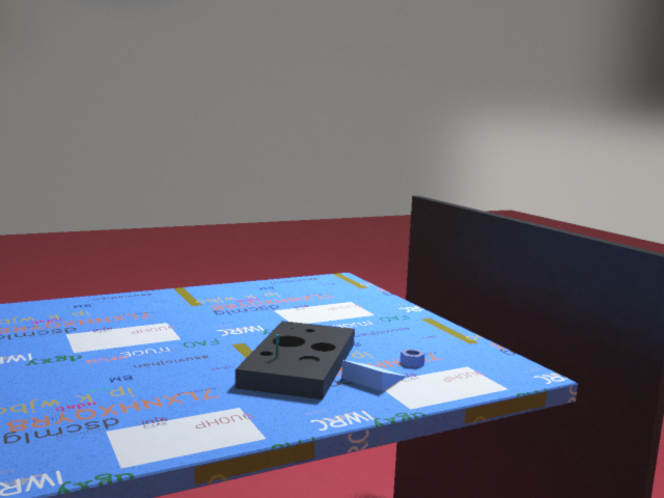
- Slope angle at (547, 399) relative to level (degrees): 90
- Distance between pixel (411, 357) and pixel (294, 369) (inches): 8
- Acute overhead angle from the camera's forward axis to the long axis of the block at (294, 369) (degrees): 12
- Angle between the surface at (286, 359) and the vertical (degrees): 90
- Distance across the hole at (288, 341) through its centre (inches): 2
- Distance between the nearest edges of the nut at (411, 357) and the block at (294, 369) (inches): 3
